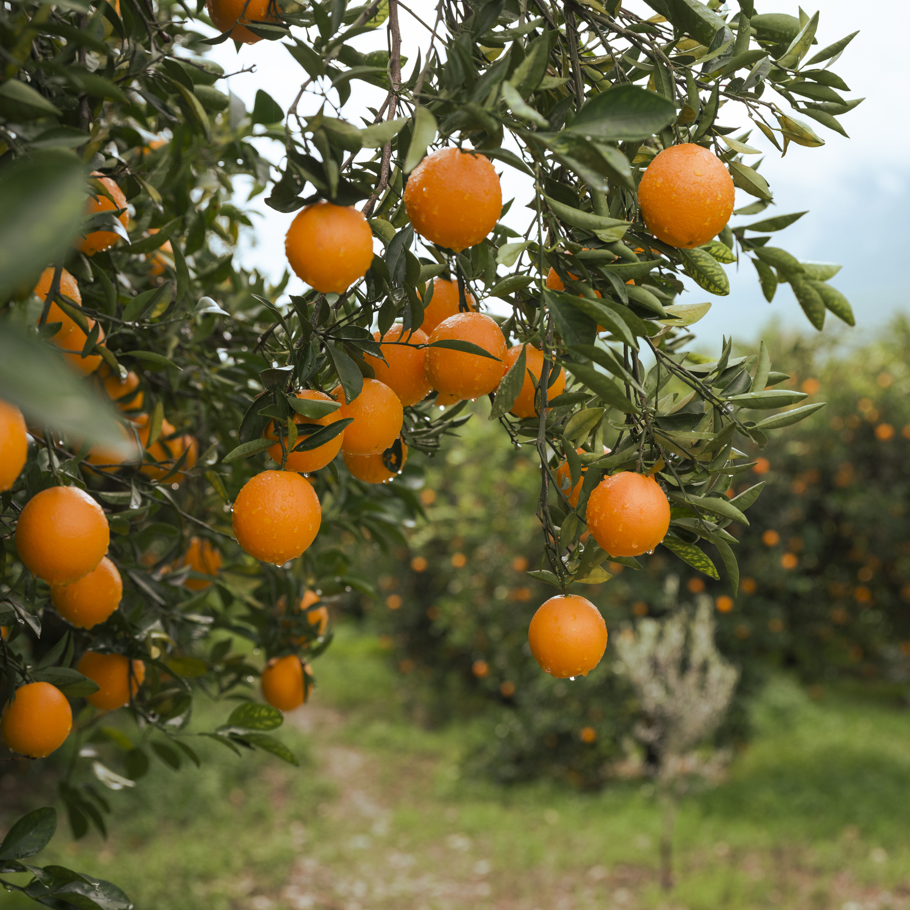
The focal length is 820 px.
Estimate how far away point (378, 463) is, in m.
1.108
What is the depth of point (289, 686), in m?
1.607
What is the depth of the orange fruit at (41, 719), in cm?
110.9
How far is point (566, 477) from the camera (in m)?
1.030
